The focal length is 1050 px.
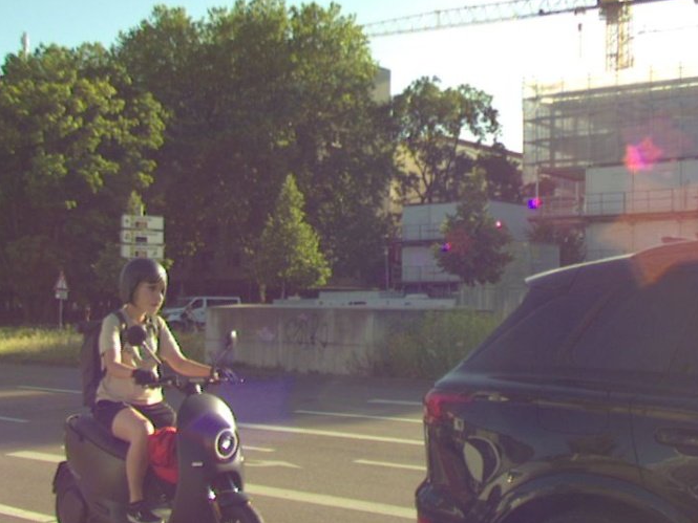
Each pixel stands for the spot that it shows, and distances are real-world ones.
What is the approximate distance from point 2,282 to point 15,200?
5101mm

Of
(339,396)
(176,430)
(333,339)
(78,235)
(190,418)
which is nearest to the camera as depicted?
(190,418)

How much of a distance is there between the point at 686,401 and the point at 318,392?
1267 cm

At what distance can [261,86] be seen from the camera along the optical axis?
79.2 m

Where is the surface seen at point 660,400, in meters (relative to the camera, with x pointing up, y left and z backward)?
(-0.42, -0.95, -3.21)

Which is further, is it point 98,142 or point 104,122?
point 104,122

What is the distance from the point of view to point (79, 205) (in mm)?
75384

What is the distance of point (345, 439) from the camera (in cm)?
1060

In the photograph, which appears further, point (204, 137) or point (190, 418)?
point (204, 137)

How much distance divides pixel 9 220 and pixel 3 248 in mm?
3276

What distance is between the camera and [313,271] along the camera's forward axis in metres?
40.4

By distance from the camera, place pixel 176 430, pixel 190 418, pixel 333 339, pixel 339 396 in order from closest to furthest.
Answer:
pixel 190 418, pixel 176 430, pixel 339 396, pixel 333 339

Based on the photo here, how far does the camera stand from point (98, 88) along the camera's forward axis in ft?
214

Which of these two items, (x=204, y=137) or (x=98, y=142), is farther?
(x=204, y=137)

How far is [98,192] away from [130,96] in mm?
9210

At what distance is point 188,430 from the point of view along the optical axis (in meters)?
5.86

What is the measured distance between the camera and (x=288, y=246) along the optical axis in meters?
40.7

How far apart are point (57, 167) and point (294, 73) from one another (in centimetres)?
2503

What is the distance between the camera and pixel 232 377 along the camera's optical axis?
564 cm

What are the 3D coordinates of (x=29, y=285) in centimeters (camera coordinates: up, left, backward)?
(-142, 1929, -6295)

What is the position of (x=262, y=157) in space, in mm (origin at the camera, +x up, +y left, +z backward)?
(7117, 6161, -73972)

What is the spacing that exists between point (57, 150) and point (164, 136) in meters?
11.3

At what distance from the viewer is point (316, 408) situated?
13.5m
